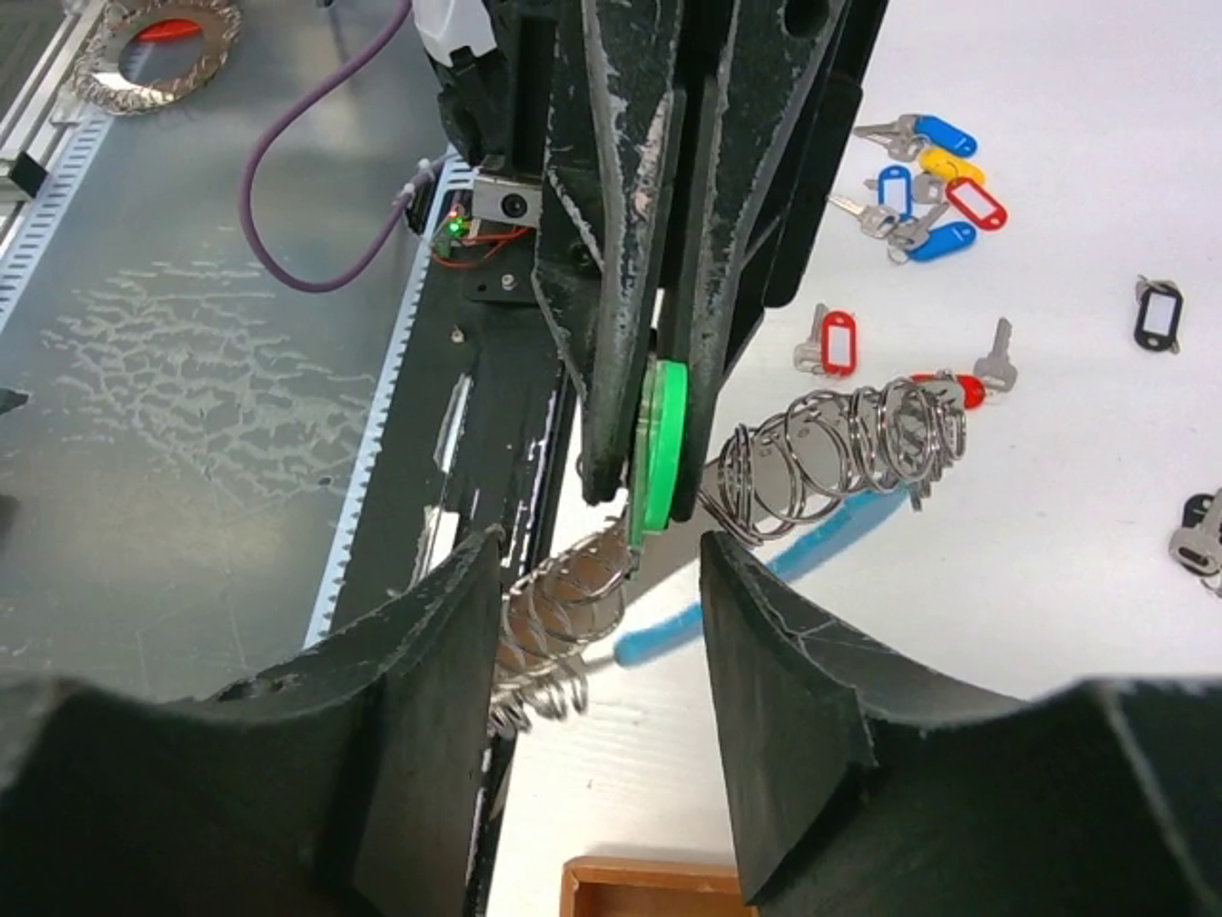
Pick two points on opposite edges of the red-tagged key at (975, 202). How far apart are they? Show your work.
Actual span ≈ 4.8 cm
Opposite edges: (951, 180), (1002, 227)
Apparent span = √((1002 − 951)² + (227 − 180)²) = 69 px
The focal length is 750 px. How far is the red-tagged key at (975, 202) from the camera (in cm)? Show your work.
Depth = focal length × actual span ÷ apparent span = 750 × 4.8 ÷ 69 = 52.2 cm
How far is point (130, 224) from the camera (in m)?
0.616
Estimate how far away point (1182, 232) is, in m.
0.480
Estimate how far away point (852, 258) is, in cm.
50.6
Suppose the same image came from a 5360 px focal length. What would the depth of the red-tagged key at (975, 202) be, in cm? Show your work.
Depth = focal length × actual span ÷ apparent span = 5360 × 4.8 ÷ 69 = 372.9 cm
